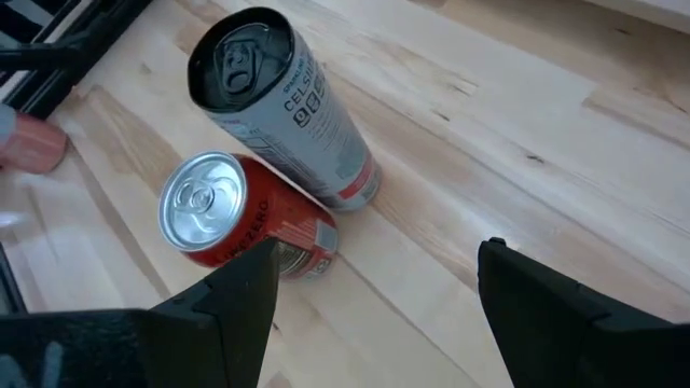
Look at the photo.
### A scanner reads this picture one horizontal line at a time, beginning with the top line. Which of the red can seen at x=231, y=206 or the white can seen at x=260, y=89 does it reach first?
the white can

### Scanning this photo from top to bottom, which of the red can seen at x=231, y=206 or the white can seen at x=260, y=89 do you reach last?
the red can

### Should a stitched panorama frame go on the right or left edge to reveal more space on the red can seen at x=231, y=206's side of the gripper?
left

